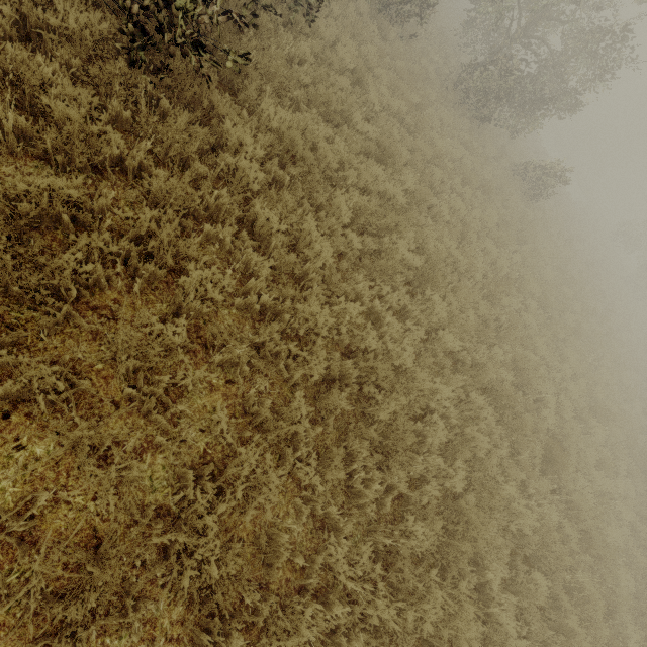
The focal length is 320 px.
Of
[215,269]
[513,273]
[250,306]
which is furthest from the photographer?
[513,273]

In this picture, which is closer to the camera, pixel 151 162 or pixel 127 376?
pixel 127 376

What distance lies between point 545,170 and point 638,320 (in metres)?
21.8

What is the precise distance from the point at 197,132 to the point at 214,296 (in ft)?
8.53

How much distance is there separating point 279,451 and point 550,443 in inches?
272

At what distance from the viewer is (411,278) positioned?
6957 millimetres

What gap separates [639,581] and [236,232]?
41.5 feet

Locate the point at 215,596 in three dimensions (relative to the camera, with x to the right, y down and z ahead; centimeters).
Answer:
(-92, 234, 277)

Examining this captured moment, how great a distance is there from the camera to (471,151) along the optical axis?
13852 millimetres

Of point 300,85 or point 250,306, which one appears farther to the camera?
point 300,85

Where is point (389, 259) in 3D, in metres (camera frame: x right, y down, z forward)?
(1.27, -1.23, 6.20)

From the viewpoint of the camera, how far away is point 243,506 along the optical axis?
3.41 m

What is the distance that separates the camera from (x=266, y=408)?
3693 mm

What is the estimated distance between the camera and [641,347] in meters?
23.3

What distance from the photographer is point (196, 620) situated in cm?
285

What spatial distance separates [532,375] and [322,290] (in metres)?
6.49

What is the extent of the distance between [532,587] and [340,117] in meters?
10.0

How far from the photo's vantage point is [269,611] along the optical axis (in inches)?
127

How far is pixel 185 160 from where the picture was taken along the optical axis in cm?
451

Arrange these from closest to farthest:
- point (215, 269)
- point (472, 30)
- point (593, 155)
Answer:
point (215, 269) → point (472, 30) → point (593, 155)

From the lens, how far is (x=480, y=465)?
574 cm

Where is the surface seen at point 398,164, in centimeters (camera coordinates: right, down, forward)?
(188, -398, 809)

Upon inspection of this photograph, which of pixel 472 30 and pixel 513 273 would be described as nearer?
pixel 513 273
